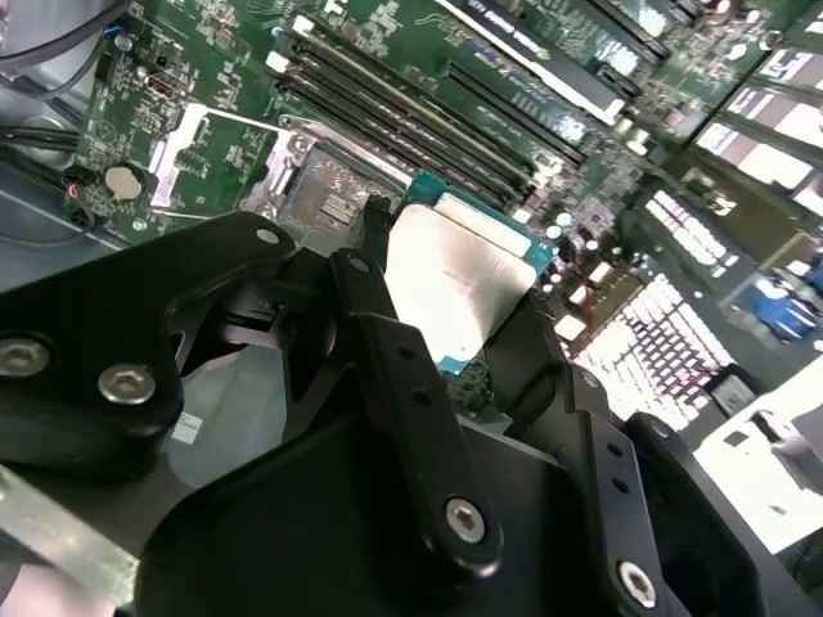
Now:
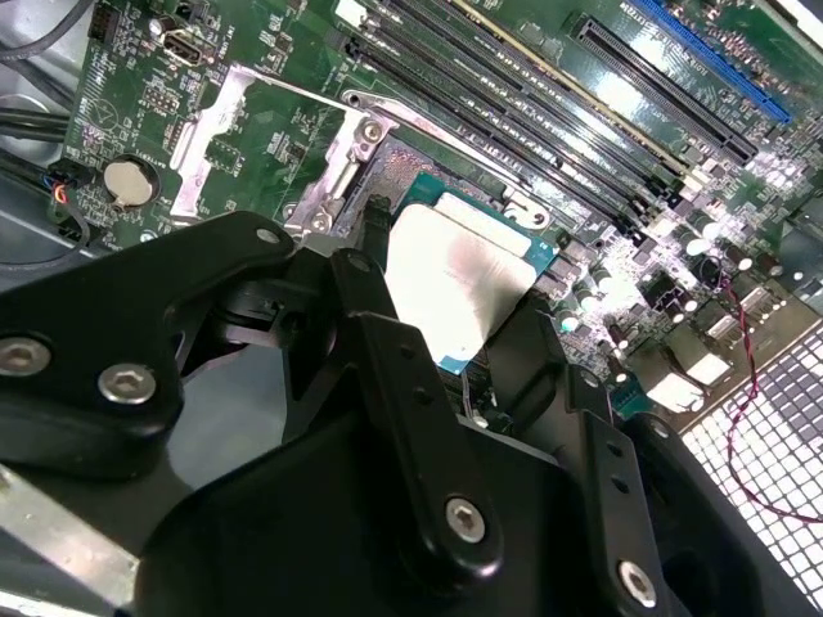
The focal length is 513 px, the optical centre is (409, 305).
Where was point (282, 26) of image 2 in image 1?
[233, 69]
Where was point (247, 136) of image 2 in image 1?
[211, 148]
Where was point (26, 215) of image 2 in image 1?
[46, 207]
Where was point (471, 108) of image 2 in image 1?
[374, 128]
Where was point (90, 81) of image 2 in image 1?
[95, 108]
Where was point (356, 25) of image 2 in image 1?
[282, 71]
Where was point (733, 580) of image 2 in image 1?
on the gripper
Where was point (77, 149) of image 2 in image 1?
[86, 158]
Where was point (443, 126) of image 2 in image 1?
[354, 141]
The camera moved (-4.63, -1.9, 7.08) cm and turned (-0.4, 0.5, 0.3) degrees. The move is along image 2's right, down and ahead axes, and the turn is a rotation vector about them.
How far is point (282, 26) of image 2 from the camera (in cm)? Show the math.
In image 1: (233, 69)
Lens distortion: small
With the camera's turn undone = (233, 69) rotated by (0.4, -0.5, -0.3) degrees = (226, 65)
Shift in x = 226 - 282 = -56 px
Pixels from centre = 226 - 409 = -183 px
Depth = (focal length · move right - pixels from centre · move ahead) / shift = (513 · (-4.63) - (-183) · 7.08) / (-56) = (-2375.19 - (-1295.64)) / (-56) = -1079.55 / (-56) = 19.3 cm
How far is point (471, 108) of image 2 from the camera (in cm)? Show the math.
In image 1: (374, 128)
Lens distortion: small
With the camera's turn undone = (374, 128) rotated by (0.4, -0.5, -0.3) degrees = (368, 124)
Shift in x = 368 - 471 = -103 px
Pixels from centre = 368 - 409 = -41 px
Depth = (focal length · move right - pixels from centre · move ahead) / shift = (513 · (-4.63) - (-41) · 7.08) / (-103) = (-2375.19 - (-290.28)) / (-103) = -2084.91 / (-103) = 20.2 cm
